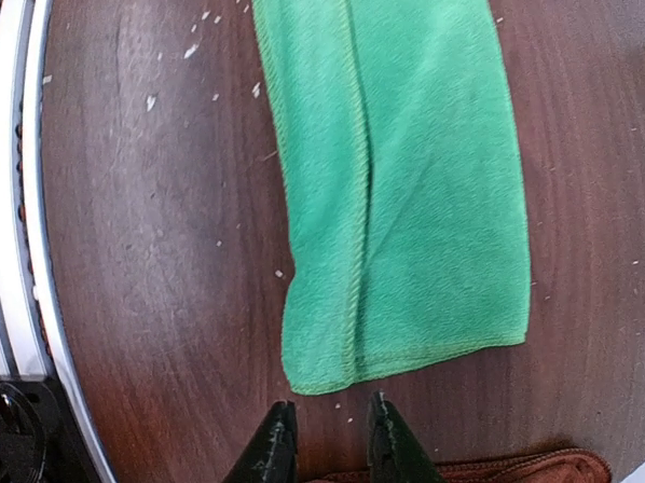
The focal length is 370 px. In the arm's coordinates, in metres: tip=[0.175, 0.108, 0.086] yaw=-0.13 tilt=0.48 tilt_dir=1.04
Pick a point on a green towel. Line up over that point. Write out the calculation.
Green towel: pixel (385, 79)
Where the gripper would land: (304, 349)
Error right in the picture ≈ 0.045 m
Error up in the picture ≈ 0.130 m
Picture right, in the arm's axes = (cos(yaw), sin(yaw)) = (cos(-0.13), sin(-0.13)) = (0.992, -0.130)
Picture up, in the arm's axes = (-sin(yaw), cos(yaw)) = (0.130, 0.992)
Move = error right · picture right + error up · picture up = 0.045 · (0.992, -0.130) + 0.130 · (0.130, 0.992) = (0.062, 0.123) m
New position = tip + move = (0.175, 0.108) + (0.062, 0.123) = (0.237, 0.231) m
Distance to move = √(0.062² + 0.123²) = 0.138 m
Lined up before moving (within 0.02 m)? 0.138 ≥ 0.02, so no
